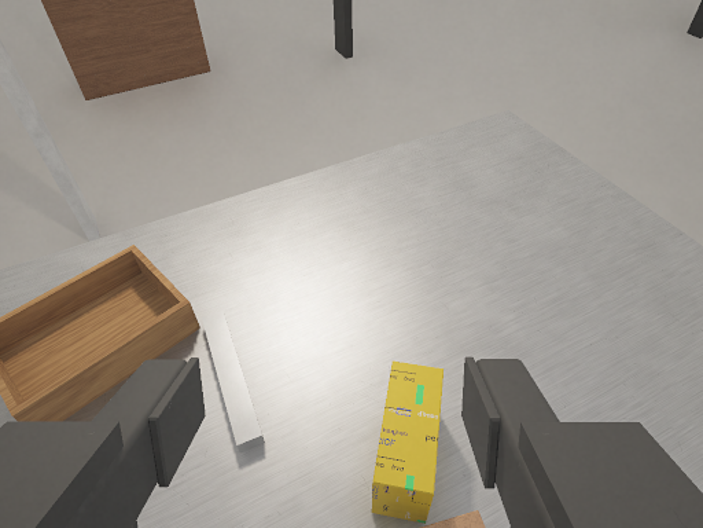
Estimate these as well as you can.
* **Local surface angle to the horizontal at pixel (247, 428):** 0 deg
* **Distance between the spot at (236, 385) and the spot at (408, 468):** 17.1 centimetres
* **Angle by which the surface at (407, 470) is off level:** 0 deg
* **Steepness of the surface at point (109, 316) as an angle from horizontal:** 0 deg
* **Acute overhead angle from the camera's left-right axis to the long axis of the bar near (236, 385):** 67 deg
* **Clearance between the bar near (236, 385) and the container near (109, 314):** 0.4 centimetres
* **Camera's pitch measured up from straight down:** 43 deg
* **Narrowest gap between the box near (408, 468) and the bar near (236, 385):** 9.5 centimetres
